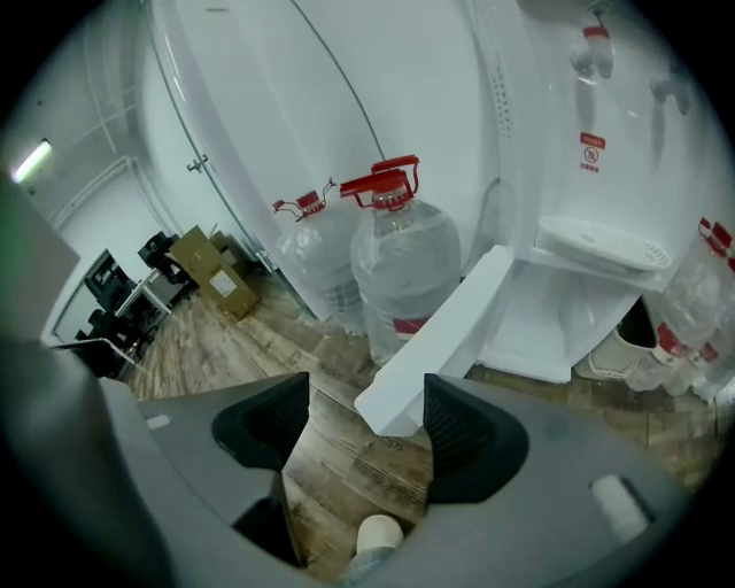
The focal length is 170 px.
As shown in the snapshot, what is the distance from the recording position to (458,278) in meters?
0.352

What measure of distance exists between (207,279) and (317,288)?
2.941ft

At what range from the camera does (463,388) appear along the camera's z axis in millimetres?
64

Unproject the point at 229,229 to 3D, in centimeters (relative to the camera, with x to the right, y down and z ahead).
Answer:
(-135.0, -59.4, 136.5)

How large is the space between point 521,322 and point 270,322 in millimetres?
1152

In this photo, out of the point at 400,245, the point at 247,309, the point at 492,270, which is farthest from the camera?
the point at 247,309

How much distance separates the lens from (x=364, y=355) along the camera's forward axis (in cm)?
61.3

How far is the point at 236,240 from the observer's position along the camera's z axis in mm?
1478

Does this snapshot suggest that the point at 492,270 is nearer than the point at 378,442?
Yes

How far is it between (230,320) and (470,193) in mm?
1592

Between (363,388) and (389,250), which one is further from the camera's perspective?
(363,388)

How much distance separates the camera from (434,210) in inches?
11.17

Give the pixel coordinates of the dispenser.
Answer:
(596, 194)

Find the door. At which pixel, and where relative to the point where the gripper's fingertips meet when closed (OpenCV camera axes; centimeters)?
[442, 343], offset (8.2, 0.1, 5.7)

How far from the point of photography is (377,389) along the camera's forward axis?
15.0cm

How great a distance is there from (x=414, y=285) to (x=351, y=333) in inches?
18.00

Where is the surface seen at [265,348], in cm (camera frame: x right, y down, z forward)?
(-52.6, 30.0, 79.0)

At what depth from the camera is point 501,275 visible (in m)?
0.194

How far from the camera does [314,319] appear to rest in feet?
2.726
